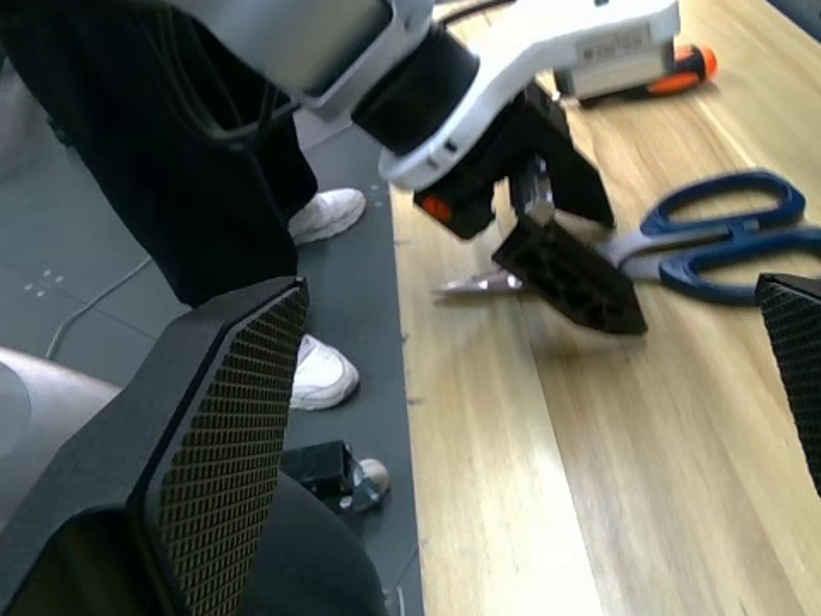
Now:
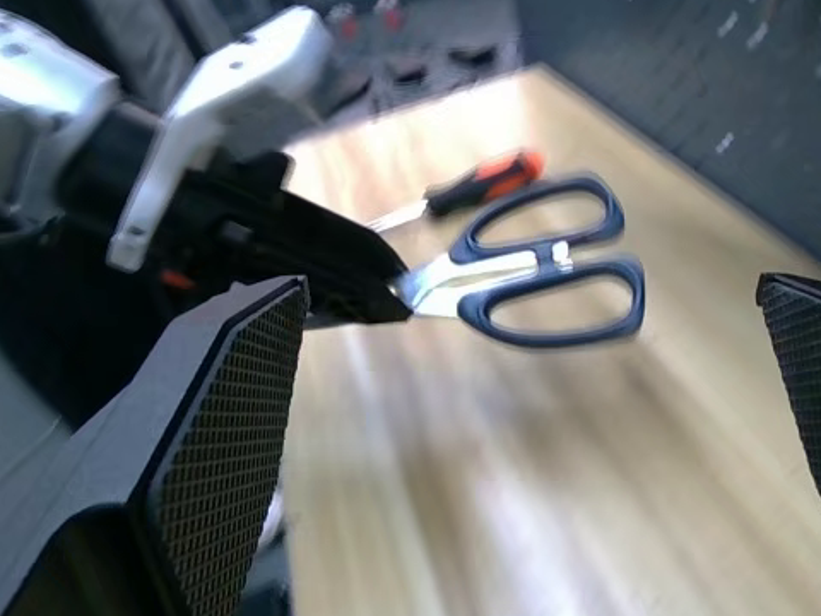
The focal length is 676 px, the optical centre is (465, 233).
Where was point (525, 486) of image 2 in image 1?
[675, 416]
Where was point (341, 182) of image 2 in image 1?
hidden
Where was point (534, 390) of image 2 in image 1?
[690, 314]
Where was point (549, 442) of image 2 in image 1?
[705, 373]
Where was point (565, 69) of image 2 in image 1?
out of view
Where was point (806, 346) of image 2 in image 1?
on the gripper
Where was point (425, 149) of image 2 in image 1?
hidden
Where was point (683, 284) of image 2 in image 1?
out of view
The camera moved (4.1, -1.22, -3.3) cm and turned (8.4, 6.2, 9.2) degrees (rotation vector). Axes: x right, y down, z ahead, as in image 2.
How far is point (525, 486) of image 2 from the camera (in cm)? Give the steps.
Same point in image 1: (675, 416)
Lens distortion: small
With the camera's turn undone = (675, 416) rotated by (-8.4, -6.2, -9.2) degrees = (640, 488)
Disparity in x = 640 − 525 = 115 px
Pixels from centre = 640 − 465 = 175 px
Depth = (focal length × move right − pixels from centre × move ahead) / disparity = (676 × 4.1 − 175 × (-3.3)) / 115 = (2771.6 − (-577.5)) / 115 = 3349.1 / 115 = 29.1 cm
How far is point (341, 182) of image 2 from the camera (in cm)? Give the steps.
Same point in image 1: hidden, so can't triangulate
Depth ≈ 56.8 cm
